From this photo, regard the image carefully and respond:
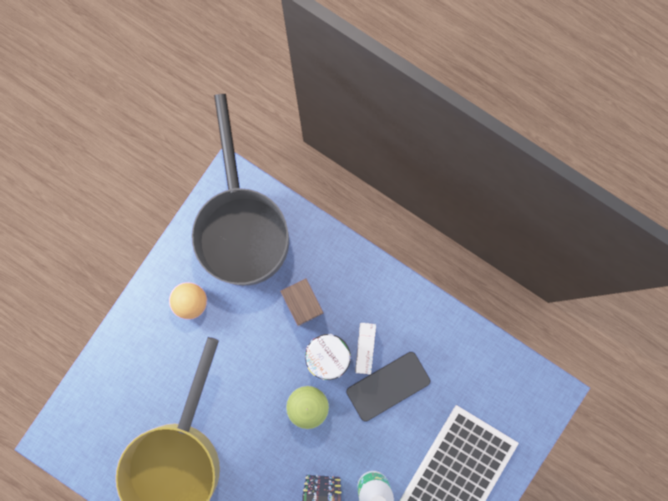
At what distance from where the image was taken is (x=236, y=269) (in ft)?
5.655

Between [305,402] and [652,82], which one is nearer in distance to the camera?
[305,402]

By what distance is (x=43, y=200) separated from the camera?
2.659m

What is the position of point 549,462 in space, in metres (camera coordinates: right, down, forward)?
(0.597, 0.587, 2.596)

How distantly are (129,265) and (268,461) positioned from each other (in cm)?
110.6

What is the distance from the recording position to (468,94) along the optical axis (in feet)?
8.816

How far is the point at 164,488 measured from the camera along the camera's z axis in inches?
66.48

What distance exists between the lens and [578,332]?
8.620 feet

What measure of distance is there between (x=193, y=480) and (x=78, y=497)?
103.9 centimetres

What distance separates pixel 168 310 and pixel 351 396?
0.371m

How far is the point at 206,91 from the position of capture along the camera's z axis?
2.687 meters

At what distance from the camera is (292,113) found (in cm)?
268.2

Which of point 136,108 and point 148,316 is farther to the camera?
point 136,108

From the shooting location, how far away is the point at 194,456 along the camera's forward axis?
1694 mm

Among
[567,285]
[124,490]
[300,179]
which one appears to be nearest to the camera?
[124,490]

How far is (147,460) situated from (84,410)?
0.147 metres

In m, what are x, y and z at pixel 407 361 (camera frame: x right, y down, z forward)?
(0.133, 0.202, 1.705)
